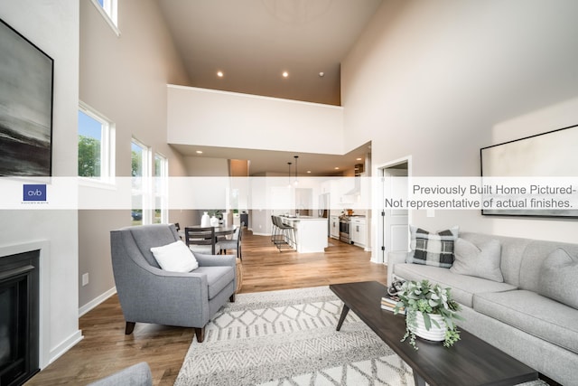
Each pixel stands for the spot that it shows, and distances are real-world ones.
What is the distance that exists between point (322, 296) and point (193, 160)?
240 inches

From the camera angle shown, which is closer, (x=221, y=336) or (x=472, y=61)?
(x=221, y=336)

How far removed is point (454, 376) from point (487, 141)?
2.64 metres

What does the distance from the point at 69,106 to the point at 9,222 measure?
3.34ft

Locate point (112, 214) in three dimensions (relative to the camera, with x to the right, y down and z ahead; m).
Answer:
(-2.32, 0.28, 2.95)

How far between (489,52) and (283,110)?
12.9ft

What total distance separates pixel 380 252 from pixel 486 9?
3.95 meters

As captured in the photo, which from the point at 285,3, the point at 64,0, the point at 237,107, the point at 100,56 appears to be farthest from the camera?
the point at 237,107

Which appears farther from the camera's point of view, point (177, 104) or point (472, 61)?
point (177, 104)

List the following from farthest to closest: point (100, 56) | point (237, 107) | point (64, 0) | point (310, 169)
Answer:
point (310, 169) > point (237, 107) > point (100, 56) > point (64, 0)

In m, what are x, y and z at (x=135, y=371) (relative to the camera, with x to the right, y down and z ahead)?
(-0.57, 0.67, 0.84)

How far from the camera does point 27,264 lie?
153cm

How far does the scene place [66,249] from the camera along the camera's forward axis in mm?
1830

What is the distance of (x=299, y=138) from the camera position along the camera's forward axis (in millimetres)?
5711

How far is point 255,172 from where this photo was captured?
378 inches

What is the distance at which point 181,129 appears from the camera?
5.06m

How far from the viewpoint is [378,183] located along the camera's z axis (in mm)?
4688

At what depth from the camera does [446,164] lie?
312 centimetres

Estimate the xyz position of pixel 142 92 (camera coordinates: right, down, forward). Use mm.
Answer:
(-2431, -1661, 3719)

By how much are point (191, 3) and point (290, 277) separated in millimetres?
5565

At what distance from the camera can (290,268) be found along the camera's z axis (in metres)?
4.21

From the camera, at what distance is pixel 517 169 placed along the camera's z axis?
7.53ft

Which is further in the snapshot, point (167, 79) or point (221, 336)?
point (167, 79)
